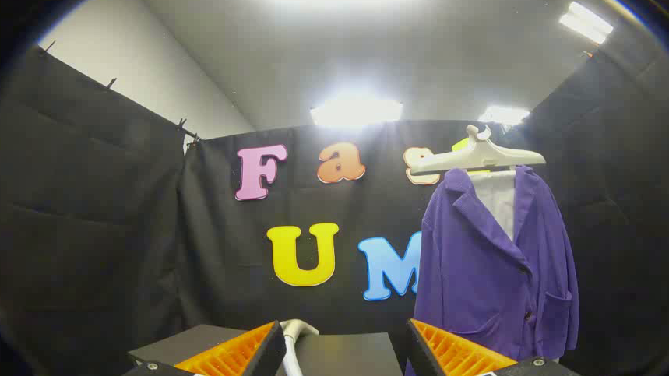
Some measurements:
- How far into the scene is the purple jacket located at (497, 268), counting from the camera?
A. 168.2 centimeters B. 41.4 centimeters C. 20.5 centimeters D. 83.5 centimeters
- B
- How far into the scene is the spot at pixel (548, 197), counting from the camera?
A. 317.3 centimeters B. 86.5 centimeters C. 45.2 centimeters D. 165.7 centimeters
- C
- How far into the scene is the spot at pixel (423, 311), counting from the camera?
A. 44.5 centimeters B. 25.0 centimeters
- A
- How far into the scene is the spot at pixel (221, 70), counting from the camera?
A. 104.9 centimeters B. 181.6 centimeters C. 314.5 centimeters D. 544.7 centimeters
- B
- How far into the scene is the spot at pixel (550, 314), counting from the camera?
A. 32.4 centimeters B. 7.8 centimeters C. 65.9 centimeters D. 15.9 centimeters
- A
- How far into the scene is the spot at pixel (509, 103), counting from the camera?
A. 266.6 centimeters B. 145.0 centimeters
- A
